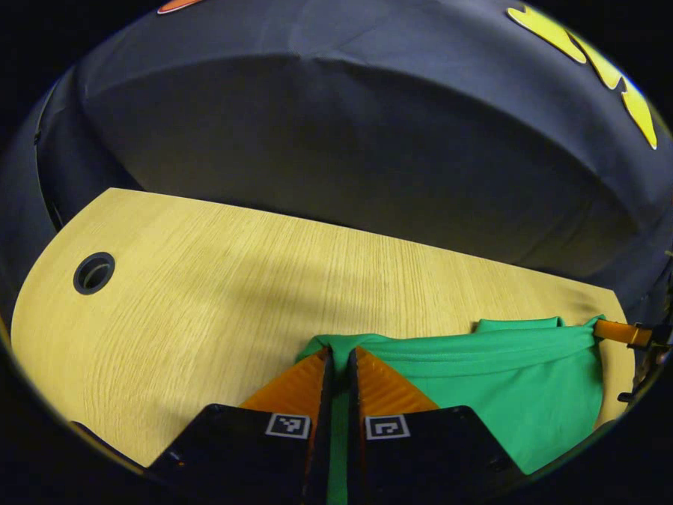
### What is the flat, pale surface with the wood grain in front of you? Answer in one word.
Table

### please estimate depth for the surface at (383, 377)
Use metres. A rough figure will do. Format: JSON
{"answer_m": 0.11}

### What distance is the green shirt @ (510, 379) from the camera at? Use metres. A rough figure will do. Format: JSON
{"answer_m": 0.15}

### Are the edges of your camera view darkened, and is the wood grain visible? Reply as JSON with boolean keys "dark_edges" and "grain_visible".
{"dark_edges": true, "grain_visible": true}

### In this photo, does the wooden table @ (210, 297) lie less than 0.1 m from the point the shot was taken from? Format: JSON
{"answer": false}

### I need to know which is nearer the camera, the surface at (257, 189) or the surface at (216, 316). Format: JSON
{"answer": "surface at (216, 316)"}

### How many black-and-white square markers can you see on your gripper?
Two markers

